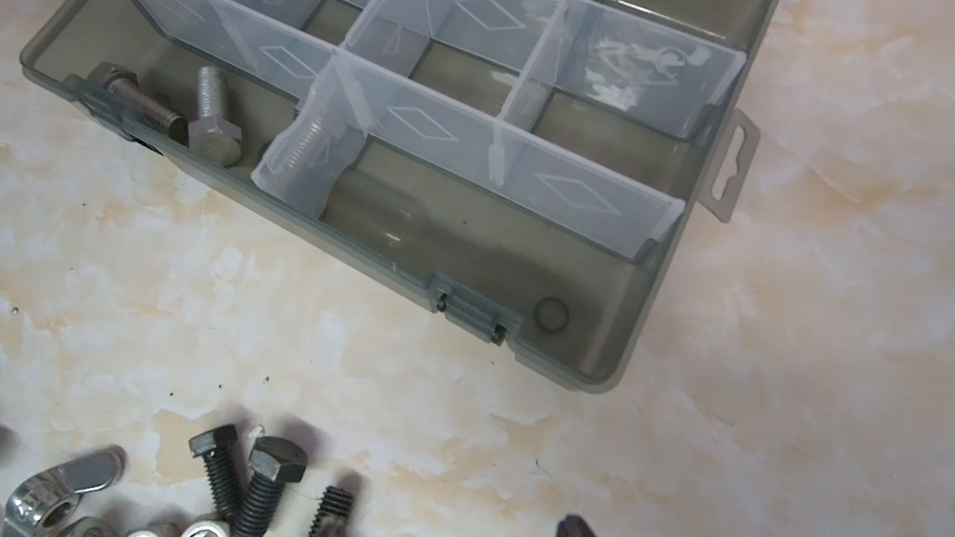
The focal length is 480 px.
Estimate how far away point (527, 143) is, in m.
0.179
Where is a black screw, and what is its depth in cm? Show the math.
Pixel: (213, 445)
Opposite edges: (210, 431), (237, 513)
Size in the image = sqrt((237 - 210)^2 + (513 - 431)^2) = 86 px
Physical size: about 3.3 cm
Depth = focal length * physical size / size in the image = 480 * 3.3 / 86 = 18.4 cm
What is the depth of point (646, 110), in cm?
22.8
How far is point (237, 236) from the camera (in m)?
0.242
